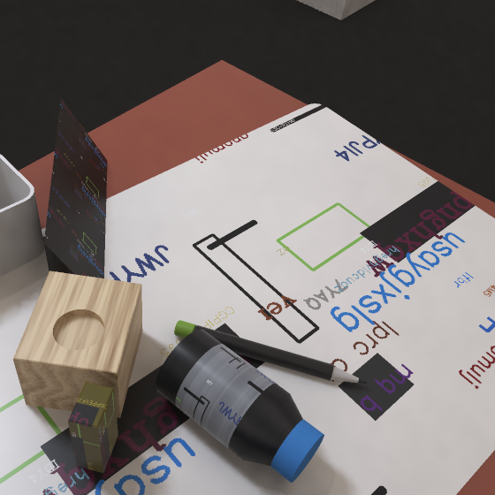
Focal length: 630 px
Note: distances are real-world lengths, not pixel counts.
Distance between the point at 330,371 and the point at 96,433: 148 mm
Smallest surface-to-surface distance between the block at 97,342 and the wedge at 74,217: 11 mm
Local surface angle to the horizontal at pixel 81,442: 90 degrees
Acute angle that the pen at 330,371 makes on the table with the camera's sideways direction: 15 degrees
